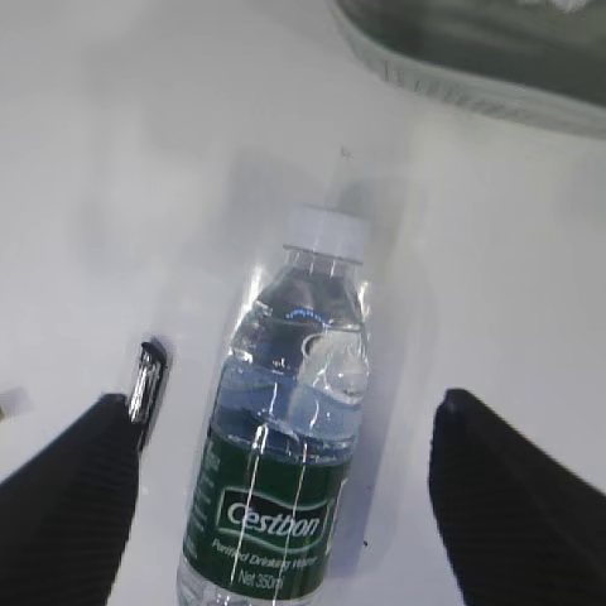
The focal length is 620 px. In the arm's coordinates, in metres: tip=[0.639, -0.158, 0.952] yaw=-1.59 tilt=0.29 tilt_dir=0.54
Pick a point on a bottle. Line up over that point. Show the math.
Bottle: pixel (296, 371)
Where the gripper would land: (319, 293)
Error right in the image ~ -0.007 m
Error up in the image ~ -0.027 m
Image right, in the arm's axes = (cos(yaw), sin(yaw)) = (cos(-1.59), sin(-1.59)) = (-0.019, -1.000)
Image up, in the arm's axes = (-sin(yaw), cos(yaw)) = (1.000, -0.019)
Move = error right * image right + error up * image up = -0.007 * (-0.019, -1.000) + (-0.027) * (1.000, -0.019) = (-0.027, 0.008) m
New position = tip + move = (0.639, -0.158) + (-0.027, 0.008) = (0.612, -0.150) m
Length of the move = sqrt((-0.027)**2 + 0.008**2) = 0.028 m
Already lined up (within 0.02 m)? 0.028 >= 0.02, so no
